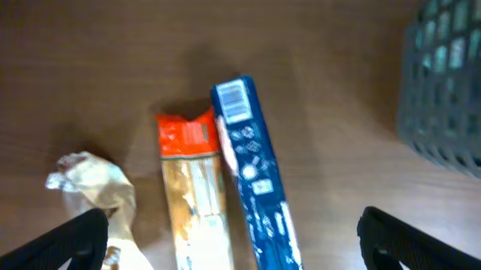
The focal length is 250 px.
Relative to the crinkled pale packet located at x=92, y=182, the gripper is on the right.
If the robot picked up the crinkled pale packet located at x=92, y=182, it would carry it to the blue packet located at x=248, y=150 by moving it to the right in the frame.
